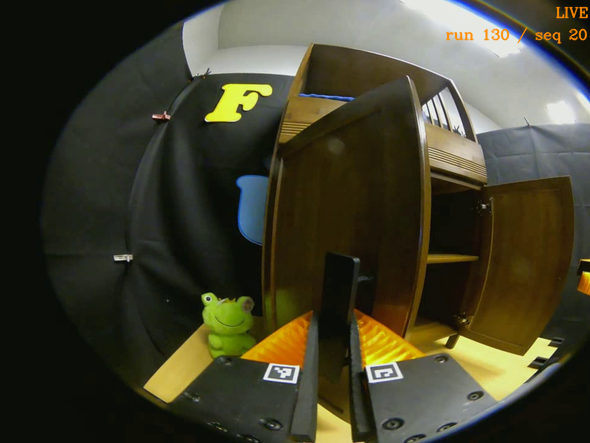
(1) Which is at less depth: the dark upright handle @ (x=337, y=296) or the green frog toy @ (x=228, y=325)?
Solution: the dark upright handle
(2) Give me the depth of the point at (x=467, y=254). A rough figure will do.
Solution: 408 mm
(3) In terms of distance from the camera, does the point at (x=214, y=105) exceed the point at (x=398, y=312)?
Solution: yes
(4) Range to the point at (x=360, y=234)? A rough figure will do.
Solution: 171 mm
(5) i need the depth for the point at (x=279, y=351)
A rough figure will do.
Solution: 83 mm
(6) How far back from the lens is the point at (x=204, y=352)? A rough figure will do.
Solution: 416 mm
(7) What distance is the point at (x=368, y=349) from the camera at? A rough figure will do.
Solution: 76 mm
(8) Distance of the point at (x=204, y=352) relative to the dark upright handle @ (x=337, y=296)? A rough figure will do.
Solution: 572 mm
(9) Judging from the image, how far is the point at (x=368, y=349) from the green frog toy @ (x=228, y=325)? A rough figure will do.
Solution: 493 mm
